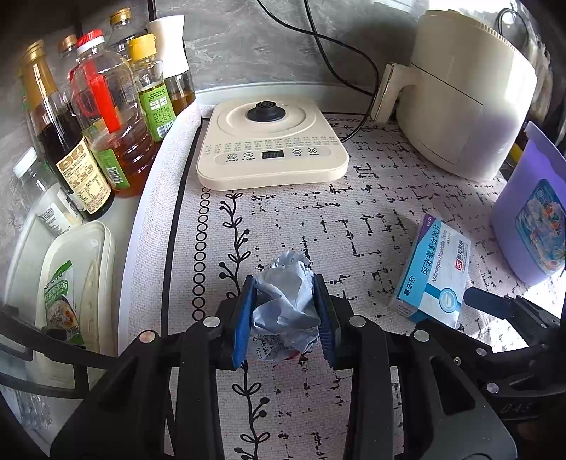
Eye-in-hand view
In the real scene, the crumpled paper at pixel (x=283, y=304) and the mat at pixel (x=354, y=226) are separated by 13 cm, point to point.
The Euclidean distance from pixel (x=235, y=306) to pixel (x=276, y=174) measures 15 cm.
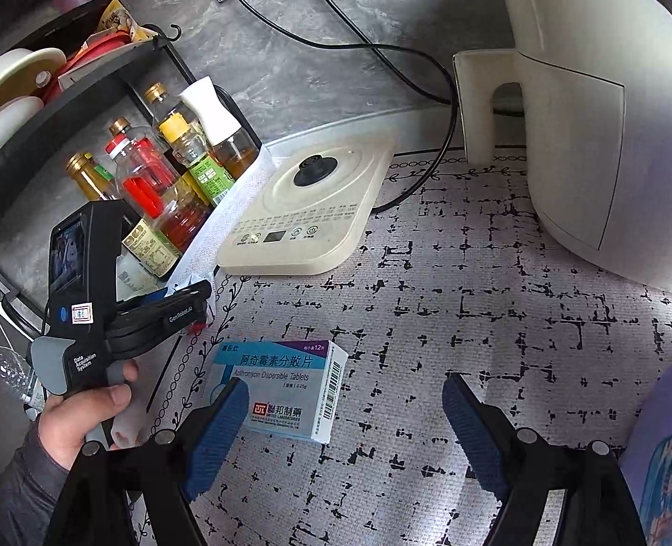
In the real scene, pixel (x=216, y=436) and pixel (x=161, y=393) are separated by 23 cm, point to point.
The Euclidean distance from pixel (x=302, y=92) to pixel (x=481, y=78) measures 26 cm.
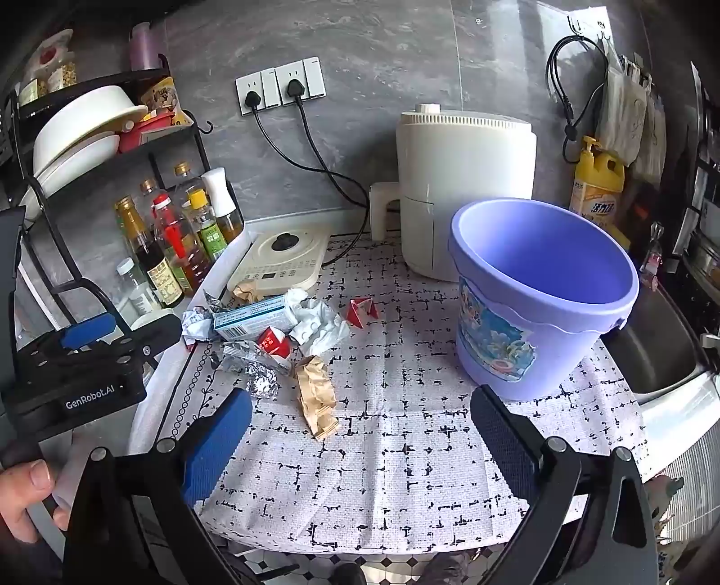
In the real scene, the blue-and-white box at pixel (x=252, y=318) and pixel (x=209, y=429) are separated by 26 cm, point to point.
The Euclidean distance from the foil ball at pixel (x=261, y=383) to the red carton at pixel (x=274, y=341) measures 8 cm.
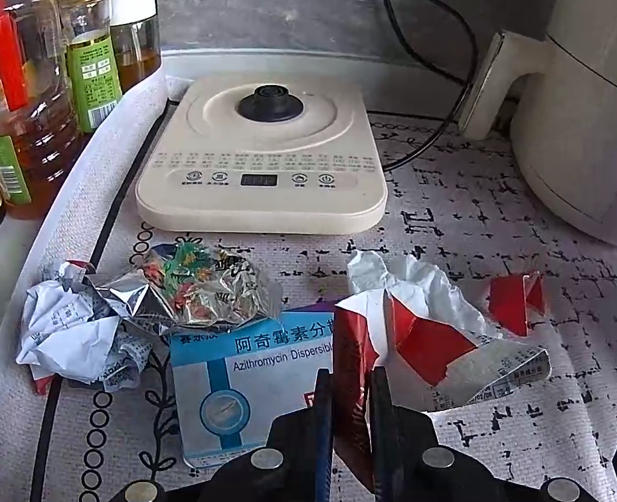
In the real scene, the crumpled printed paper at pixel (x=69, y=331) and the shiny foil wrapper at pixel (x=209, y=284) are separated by 8 cm, point to point.
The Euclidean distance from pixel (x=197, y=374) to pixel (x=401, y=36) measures 36 cm.
